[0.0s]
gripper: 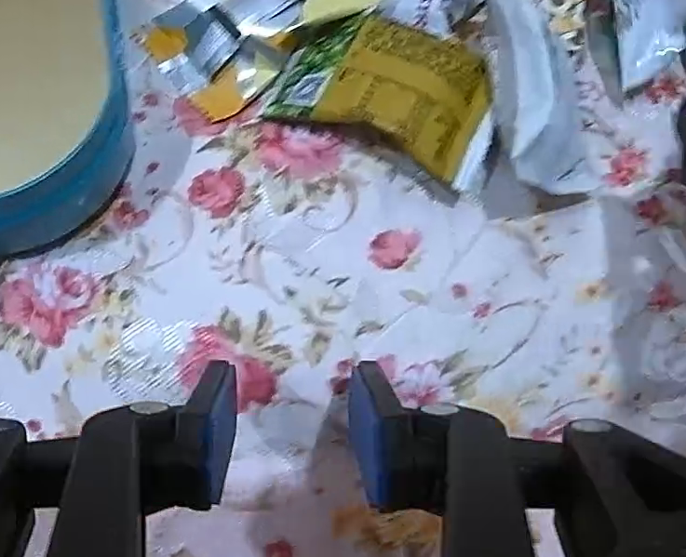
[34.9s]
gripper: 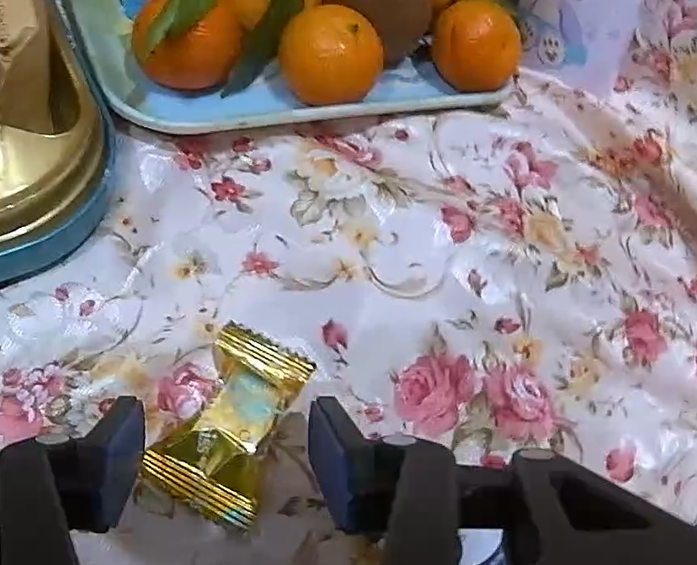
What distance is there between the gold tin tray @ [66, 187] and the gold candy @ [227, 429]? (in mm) Approx. 83 mm.
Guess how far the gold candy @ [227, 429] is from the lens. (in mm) Approx. 161 mm.
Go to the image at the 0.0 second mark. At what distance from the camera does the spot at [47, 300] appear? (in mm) Approx. 184 mm.
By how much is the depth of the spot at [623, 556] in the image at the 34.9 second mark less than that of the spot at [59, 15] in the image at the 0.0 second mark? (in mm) 160 mm.
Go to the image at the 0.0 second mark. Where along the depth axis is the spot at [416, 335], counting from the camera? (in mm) Approx. 190 mm.
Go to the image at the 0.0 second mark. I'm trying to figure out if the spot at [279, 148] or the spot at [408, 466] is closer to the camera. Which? The spot at [408, 466].
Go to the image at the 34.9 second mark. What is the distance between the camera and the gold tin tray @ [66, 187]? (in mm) Approx. 168 mm.
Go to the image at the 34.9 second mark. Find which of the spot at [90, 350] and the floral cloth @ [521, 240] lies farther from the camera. The floral cloth @ [521, 240].
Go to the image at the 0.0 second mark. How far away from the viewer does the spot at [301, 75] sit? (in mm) Approx. 215 mm.
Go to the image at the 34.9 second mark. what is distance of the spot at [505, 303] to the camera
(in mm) Approx. 220 mm.
